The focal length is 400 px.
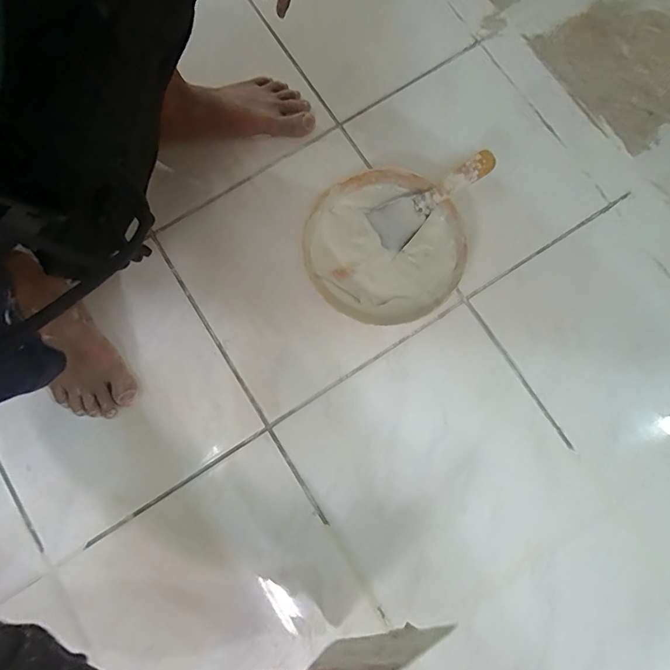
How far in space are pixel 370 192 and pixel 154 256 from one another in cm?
30.4

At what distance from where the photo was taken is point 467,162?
1.627ft

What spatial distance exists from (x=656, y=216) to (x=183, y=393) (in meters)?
0.67

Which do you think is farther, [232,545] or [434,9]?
[434,9]

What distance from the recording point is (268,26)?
59.8 cm

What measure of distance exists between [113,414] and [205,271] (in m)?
0.22

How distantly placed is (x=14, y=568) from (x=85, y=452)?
149mm

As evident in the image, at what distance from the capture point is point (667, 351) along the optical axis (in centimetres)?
50.4

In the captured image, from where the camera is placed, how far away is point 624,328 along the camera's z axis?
1.705 ft

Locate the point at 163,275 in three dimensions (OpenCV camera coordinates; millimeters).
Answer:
(-228, -79, 536)

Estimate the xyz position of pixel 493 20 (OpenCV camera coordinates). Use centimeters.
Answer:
(23.8, -47.3, 60.3)

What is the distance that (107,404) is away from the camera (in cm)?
49.6

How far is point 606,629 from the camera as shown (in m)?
0.46

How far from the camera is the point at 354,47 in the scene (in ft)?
1.99

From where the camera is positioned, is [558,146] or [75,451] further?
[558,146]

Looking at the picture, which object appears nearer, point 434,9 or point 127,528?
point 127,528

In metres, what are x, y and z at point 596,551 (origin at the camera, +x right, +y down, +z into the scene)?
(0.307, 0.253, 0.471)

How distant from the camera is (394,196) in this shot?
540 millimetres

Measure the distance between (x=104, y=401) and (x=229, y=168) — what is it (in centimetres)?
34.9

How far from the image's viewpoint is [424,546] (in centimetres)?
47.6

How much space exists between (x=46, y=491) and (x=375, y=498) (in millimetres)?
400
